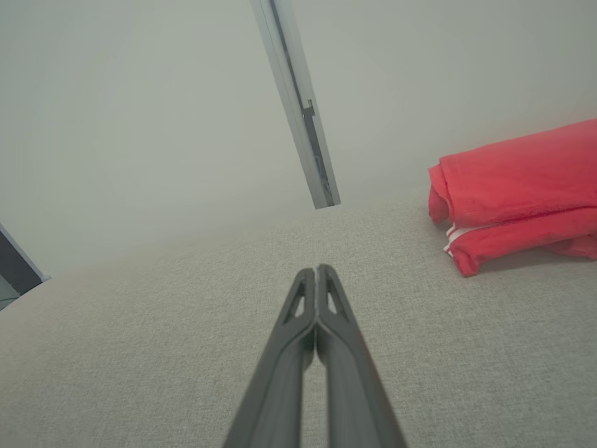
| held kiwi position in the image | not in this picture |
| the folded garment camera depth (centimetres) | 23.2 |
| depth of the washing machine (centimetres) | washing machine not visible |
